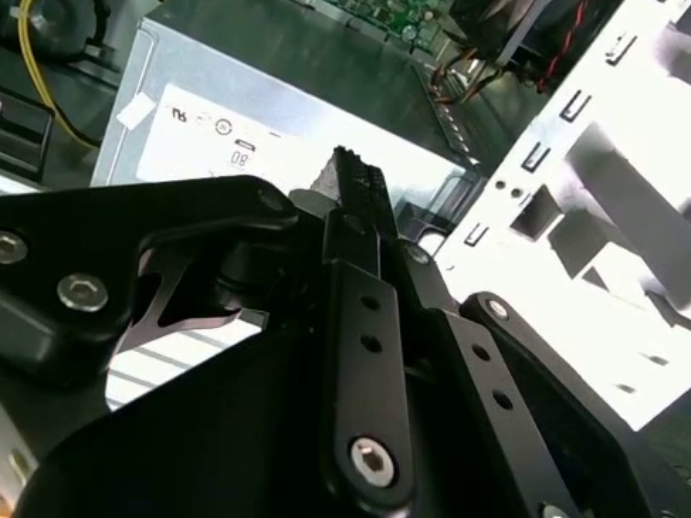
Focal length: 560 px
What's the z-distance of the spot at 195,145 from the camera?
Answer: Approx. 8.4 inches.
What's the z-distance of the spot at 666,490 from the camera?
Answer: Approx. 3.5 inches.
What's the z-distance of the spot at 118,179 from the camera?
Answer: Approx. 8.7 inches.
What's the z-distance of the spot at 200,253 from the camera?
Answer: Approx. 4.1 inches.
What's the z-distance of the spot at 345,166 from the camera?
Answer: Approx. 6.1 inches.
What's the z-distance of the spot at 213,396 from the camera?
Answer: Approx. 2.9 inches.
